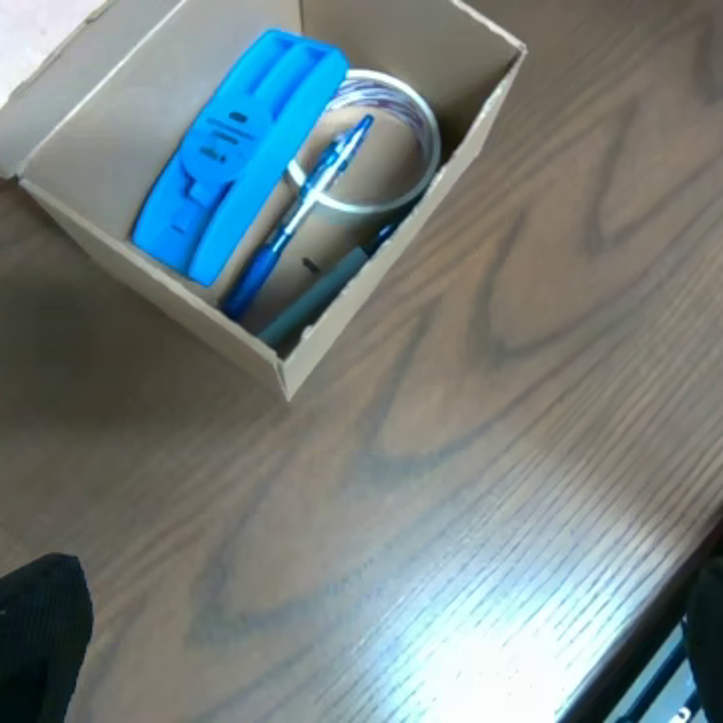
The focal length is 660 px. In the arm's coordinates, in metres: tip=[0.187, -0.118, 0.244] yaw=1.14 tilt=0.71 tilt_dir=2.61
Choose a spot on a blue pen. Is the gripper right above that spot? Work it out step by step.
Blue pen: at (334, 159)
Spot straight below the gripper: (337, 544)
Error right in the image ≈ -0.008 m
Error up in the image ≈ 0.206 m
Image right, in the arm's axes = (cos(yaw), sin(yaw)) = (cos(1.14), sin(1.14)) = (0.418, 0.909)
Image up, in the arm's axes = (-sin(yaw), cos(yaw)) = (-0.909, 0.418)
Move = error right * image right + error up * image up = -0.008 * (0.418, 0.909) + 0.206 * (-0.909, 0.418) = (-0.191, 0.079) m
Target = tip + move = (0.187, -0.118) + (-0.191, 0.079) = (-0.004, -0.039) m
Distance to move = sqrt((-0.191)^2 + 0.079^2) = 0.207 m
Lined up (within 0.02 m)? 0.207 >= 0.02, so no
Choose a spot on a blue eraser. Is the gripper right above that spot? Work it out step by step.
Blue eraser: at (246, 137)
Spot straight below the gripper: (337, 544)
Error right in the image ≈ -0.054 m
Error up in the image ≈ 0.205 m
Image right, in the arm's axes = (cos(yaw), sin(yaw)) = (cos(1.14), sin(1.14)) = (0.418, 0.909)
Image up, in the arm's axes = (-sin(yaw), cos(yaw)) = (-0.909, 0.418)
Move = error right * image right + error up * image up = -0.054 * (0.418, 0.909) + 0.205 * (-0.909, 0.418) = (-0.209, 0.037) m
Target = tip + move = (0.187, -0.118) + (-0.209, 0.037) = (-0.022, -0.081) m
Distance to move = sqrt((-0.209)^2 + 0.037^2) = 0.212 m
Lined up (within 0.02 m)? 0.212 >= 0.02, so no
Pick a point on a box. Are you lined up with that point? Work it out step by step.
Box: at (59, 93)
Spot straight below the gripper: (337, 544)
Error right in the image ≈ -0.128 m
Error up in the image ≈ 0.189 m
Image right, in the arm's axes = (cos(yaw), sin(yaw)) = (cos(1.14), sin(1.14)) = (0.418, 0.909)
Image up, in the arm's axes = (-sin(yaw), cos(yaw)) = (-0.909, 0.418)
Move = error right * image right + error up * image up = -0.128 * (0.418, 0.909) + 0.189 * (-0.909, 0.418) = (-0.225, -0.037) m
Target = tip + move = (0.187, -0.118) + (-0.225, -0.037) = (-0.038, -0.155) m
Distance to move = sqrt((-0.225)^2 + (-0.037)^2) = 0.228 m
Lined up (within 0.02 m)? 0.228 >= 0.02, so no
